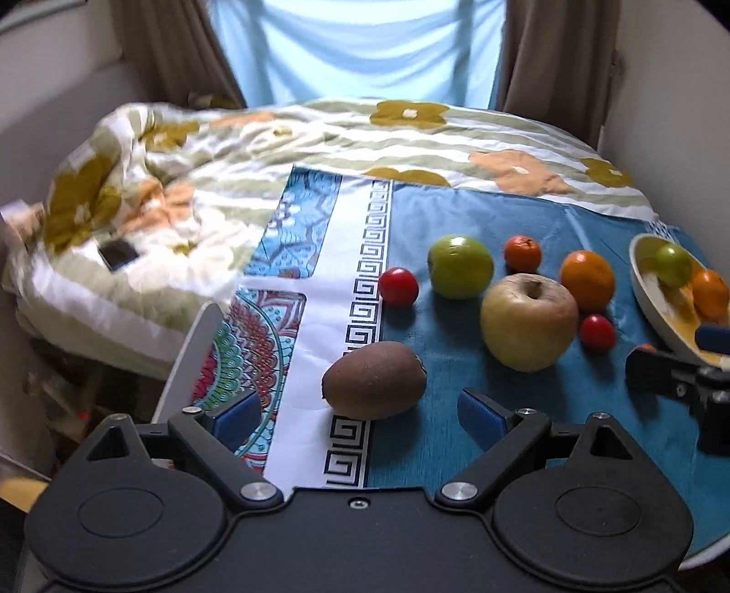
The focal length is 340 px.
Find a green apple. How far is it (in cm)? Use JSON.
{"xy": [460, 267], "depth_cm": 25.2}
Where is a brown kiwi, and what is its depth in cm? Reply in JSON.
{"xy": [374, 380], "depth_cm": 20.1}
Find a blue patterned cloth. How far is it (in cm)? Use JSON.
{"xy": [456, 447], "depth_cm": 20.3}
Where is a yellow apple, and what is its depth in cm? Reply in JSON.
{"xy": [528, 322], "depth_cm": 20.1}
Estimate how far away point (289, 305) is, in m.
0.279
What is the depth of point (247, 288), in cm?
29.0
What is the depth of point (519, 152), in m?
0.872
